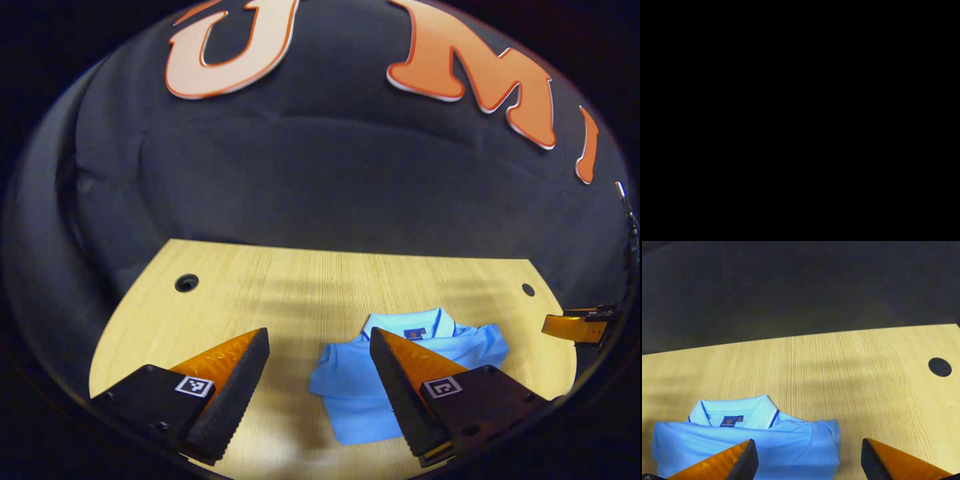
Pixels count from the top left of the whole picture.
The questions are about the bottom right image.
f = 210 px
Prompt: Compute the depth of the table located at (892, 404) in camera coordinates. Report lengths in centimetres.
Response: 30.8 cm

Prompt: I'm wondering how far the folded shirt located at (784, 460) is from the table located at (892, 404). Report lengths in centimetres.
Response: 19.9 cm

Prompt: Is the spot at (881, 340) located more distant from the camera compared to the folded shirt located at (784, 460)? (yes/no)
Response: yes

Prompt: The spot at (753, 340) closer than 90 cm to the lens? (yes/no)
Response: yes

